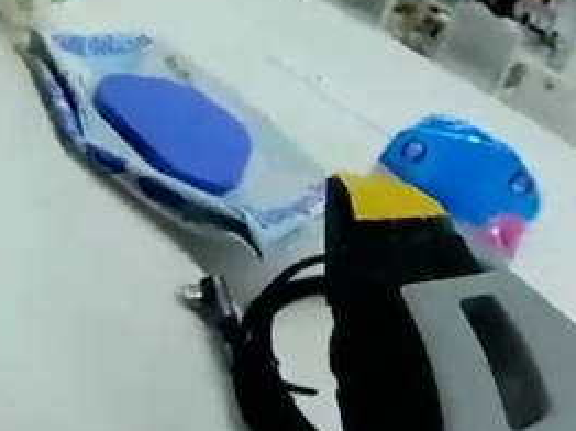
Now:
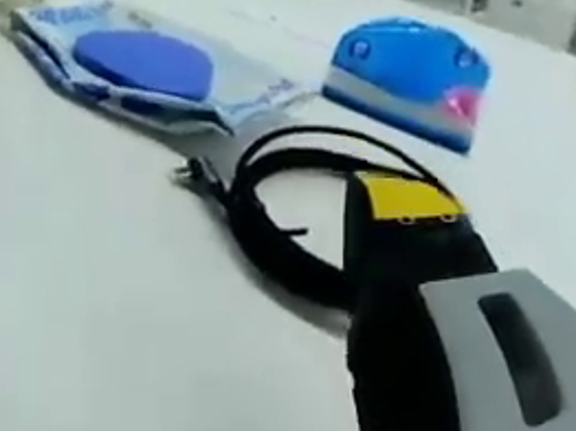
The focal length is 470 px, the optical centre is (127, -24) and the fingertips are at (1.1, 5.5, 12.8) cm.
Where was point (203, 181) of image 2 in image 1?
[215, 309]
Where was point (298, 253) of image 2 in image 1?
[302, 427]
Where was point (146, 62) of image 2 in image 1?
[174, 129]
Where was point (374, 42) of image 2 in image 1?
[430, 146]
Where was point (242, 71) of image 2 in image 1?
[282, 161]
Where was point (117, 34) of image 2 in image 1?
[148, 81]
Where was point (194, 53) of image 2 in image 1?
[231, 127]
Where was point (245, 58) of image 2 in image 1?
[286, 142]
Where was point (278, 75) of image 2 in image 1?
[320, 173]
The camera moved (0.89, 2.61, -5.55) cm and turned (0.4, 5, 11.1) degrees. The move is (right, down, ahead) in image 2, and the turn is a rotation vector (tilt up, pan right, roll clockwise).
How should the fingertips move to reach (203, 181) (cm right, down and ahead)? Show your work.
Match in image 1: (215, 309)
Lens distortion: too large to triangulate
Estimated depth ≈ 20.5 cm
Right of the camera ≈ 3.6 cm
Down from the camera ≈ 9.7 cm
Offset = (right, down, depth) - fingertips = (3.6, 9.7, 20.5) - (1.1, 5.5, 12.8) = (2.5, 4.2, 7.7) cm
Would the fingertips close on that exact spot? no
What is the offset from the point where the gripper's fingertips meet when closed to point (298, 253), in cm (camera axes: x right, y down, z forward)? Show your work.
Match in image 1: (302, 427)
Lens distortion: too large to triangulate
Estimated depth ≈ 14.8 cm
Right of the camera ≈ 6.5 cm
Down from the camera ≈ 10.6 cm
Offset = (right, down, depth) - fingertips = (6.5, 10.6, 14.8) - (1.1, 5.5, 12.8) = (5.4, 5.1, 2.0) cm
Would the fingertips close on that exact spot? no
